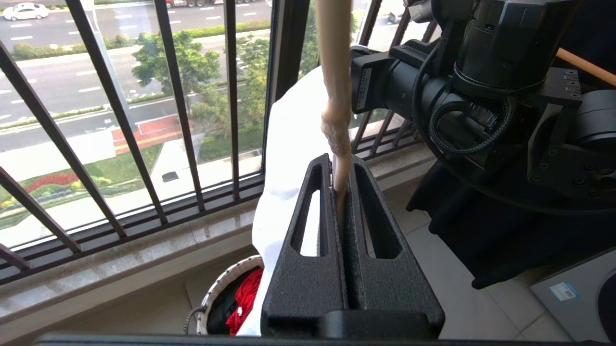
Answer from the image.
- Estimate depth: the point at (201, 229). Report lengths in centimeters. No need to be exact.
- ~118 cm
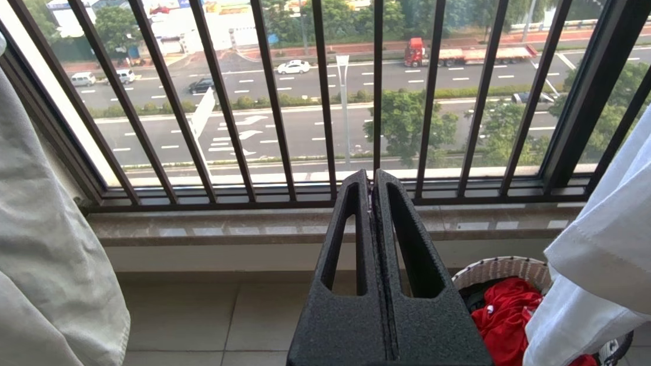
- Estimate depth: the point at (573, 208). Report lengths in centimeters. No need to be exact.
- ~126 cm
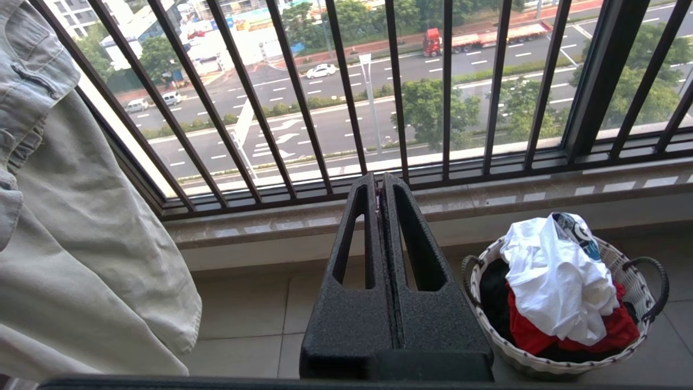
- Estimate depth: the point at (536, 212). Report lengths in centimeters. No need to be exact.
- ~123 cm
